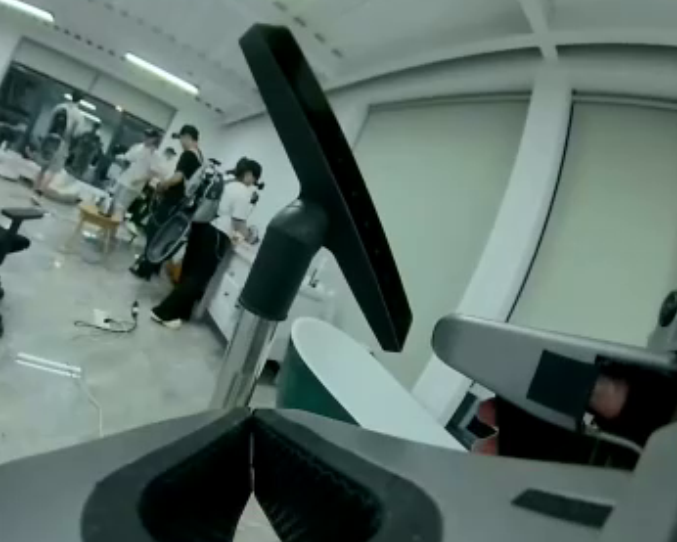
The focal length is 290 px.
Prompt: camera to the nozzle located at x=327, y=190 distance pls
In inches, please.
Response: Approx. 7.9 inches.

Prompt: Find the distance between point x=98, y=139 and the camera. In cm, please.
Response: Approx. 343.7 centimetres.

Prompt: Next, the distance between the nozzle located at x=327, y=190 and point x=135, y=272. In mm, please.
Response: Approx. 3100 millimetres.

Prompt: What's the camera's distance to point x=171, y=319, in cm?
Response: Approx. 210.2 centimetres.

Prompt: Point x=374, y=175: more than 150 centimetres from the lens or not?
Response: Yes.

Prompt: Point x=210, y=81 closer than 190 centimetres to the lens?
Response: No.

